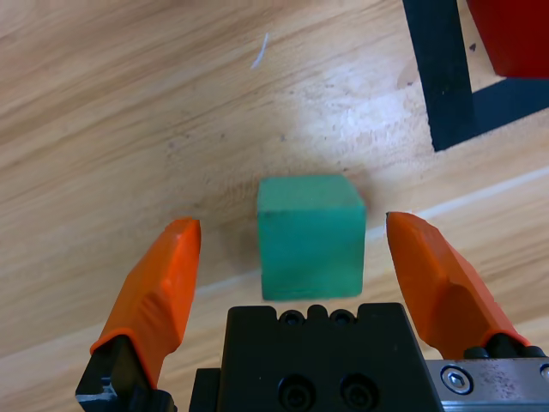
- Does the green cube surpass 2 cm in width? (yes/no)
- Yes.
- what is distance of the green cube to the camera
(in cm) No need to be exact.
- Around 13 cm.
